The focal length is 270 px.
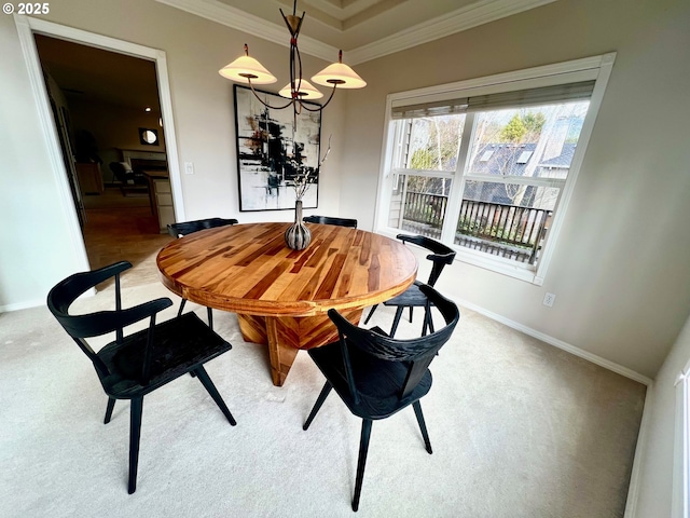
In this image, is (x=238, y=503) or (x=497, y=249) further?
(x=497, y=249)

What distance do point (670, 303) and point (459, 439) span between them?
168 cm

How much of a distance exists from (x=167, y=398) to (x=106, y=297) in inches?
64.9

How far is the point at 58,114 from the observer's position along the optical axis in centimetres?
389

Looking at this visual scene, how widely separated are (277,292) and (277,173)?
97.3 inches

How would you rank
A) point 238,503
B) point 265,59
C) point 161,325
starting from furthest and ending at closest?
point 265,59, point 161,325, point 238,503

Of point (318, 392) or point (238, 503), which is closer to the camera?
point (238, 503)

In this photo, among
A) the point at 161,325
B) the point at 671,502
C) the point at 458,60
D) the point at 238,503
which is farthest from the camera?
the point at 458,60

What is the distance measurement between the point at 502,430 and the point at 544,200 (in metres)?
1.79

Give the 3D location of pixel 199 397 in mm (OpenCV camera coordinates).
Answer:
(-830, 793, 1563)

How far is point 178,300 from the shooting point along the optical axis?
8.58ft

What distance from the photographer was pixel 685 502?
673 millimetres

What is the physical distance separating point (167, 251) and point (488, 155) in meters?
2.68

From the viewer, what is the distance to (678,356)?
1.49 m

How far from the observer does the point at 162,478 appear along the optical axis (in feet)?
3.82

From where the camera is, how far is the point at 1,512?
1.03 meters

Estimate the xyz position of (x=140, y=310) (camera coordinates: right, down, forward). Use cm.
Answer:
(-72, 18, 97)

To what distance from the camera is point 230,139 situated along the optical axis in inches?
113

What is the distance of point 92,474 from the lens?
117cm

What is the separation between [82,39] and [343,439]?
3311 mm

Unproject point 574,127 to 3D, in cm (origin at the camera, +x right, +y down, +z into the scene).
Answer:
(171, -98, 204)

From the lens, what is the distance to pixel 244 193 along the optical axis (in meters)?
3.09

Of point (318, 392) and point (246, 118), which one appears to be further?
point (246, 118)
